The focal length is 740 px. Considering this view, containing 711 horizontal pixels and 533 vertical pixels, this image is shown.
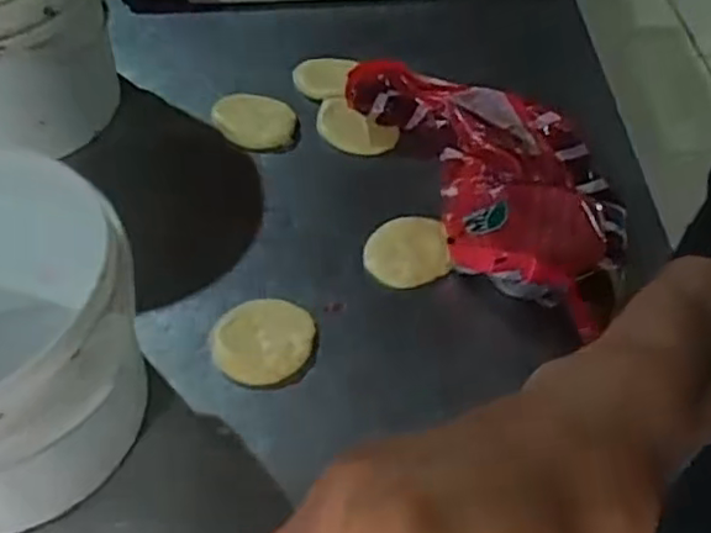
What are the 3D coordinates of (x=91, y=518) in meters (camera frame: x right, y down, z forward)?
(-0.179, 0.172, 0.506)

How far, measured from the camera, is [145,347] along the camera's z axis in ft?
1.955

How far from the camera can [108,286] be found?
1.441 feet

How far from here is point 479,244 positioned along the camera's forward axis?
0.592 meters

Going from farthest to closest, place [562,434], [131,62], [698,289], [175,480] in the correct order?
[131,62], [175,480], [698,289], [562,434]

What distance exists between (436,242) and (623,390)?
0.434 m

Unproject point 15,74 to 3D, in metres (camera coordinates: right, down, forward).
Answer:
(-0.285, -0.161, 0.623)

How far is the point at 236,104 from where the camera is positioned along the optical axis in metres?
0.755

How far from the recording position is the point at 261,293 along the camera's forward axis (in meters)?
0.638

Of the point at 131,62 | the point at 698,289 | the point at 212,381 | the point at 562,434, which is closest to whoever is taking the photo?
the point at 562,434

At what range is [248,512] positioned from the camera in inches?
20.10

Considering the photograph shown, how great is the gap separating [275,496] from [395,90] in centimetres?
40.0

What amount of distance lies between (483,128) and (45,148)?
1.390 feet

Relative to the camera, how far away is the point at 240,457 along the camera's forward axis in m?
0.536

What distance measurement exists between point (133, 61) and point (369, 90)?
0.933 feet

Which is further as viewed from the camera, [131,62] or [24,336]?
[131,62]

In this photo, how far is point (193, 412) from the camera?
1.837 feet

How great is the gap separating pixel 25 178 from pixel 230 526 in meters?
0.272

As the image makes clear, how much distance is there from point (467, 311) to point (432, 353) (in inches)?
2.04

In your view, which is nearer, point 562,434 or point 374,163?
point 562,434

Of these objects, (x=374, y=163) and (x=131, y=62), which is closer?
(x=374, y=163)

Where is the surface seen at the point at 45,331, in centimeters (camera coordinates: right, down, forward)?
(-26.0, 5.4, 62.4)

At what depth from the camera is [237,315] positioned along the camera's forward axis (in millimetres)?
604
